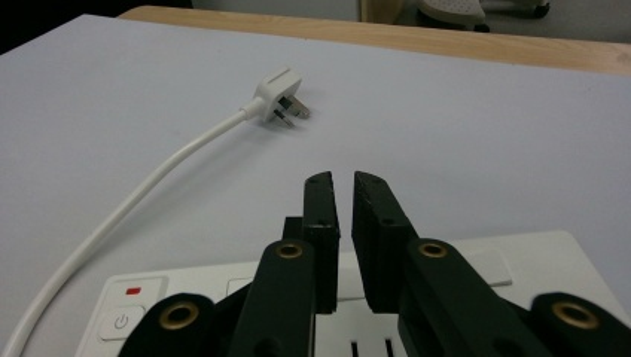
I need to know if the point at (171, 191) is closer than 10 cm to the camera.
No.
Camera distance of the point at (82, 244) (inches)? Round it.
Estimated at 7 in.
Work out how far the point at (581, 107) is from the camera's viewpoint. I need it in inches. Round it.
Depth: 9 in.
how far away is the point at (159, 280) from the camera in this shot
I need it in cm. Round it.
15 cm from the camera.
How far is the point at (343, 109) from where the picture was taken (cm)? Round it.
I'd say 26 cm.
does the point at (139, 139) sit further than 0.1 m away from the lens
Yes.
